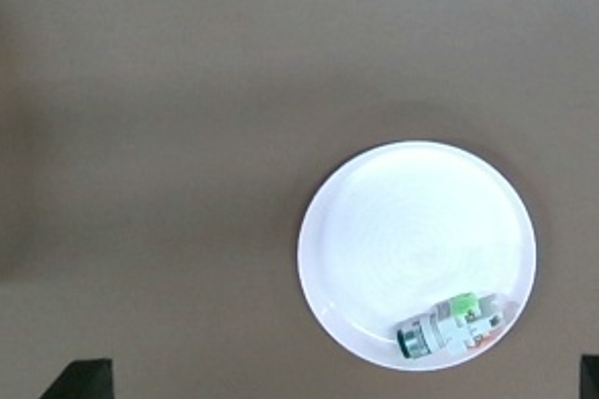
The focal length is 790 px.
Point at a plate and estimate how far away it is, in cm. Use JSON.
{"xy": [416, 224], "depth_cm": 61.9}
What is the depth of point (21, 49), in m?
0.611
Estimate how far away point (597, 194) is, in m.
0.617
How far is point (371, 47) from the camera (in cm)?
60.7
